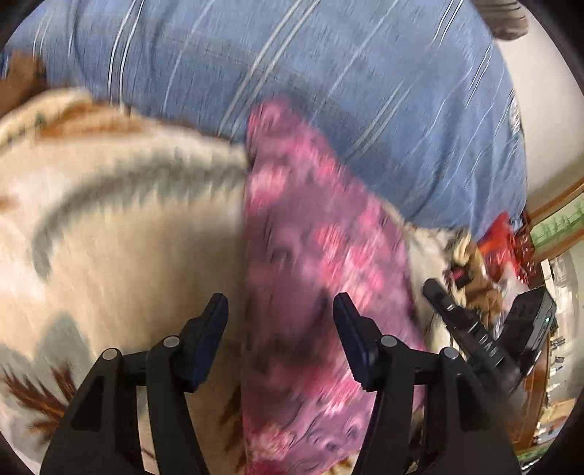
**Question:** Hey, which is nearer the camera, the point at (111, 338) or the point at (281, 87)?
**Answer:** point at (111, 338)

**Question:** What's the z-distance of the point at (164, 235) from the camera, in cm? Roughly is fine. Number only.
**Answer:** 13

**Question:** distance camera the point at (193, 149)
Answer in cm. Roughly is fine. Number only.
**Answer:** 17

